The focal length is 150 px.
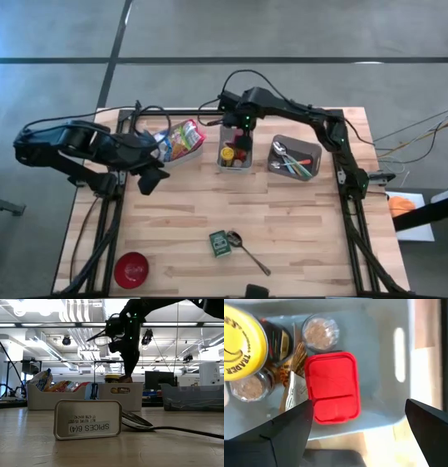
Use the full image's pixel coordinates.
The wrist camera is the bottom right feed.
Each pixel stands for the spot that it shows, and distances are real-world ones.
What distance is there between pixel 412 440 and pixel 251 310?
0.31 m

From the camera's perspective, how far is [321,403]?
141 mm

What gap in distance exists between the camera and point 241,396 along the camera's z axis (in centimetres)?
16.0

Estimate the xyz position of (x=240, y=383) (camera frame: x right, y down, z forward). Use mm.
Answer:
(-94, 1, 157)

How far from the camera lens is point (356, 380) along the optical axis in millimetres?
139

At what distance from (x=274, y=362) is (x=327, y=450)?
0.16 m

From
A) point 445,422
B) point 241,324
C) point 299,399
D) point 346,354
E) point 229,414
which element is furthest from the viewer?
point 229,414

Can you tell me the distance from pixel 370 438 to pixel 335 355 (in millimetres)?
174

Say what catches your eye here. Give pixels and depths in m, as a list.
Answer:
- red-lidded spice tin [332, 386]: 0.138 m

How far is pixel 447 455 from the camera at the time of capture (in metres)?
0.07

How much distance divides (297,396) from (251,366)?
0.06 meters

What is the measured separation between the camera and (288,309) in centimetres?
19.8

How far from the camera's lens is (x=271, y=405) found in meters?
0.23

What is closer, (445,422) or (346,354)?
(445,422)

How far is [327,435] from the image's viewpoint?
0.24 meters

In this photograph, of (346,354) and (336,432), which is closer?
(346,354)

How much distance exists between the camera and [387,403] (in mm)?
238

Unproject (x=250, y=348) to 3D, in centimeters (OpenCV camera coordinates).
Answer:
(-5.6, -2.3, 10.5)
